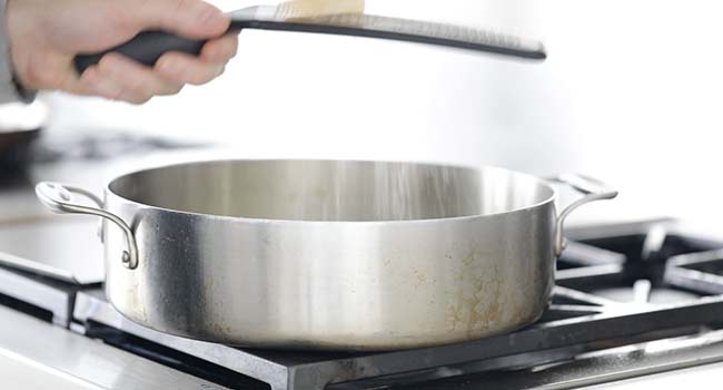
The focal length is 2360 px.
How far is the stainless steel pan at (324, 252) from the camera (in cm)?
154.4
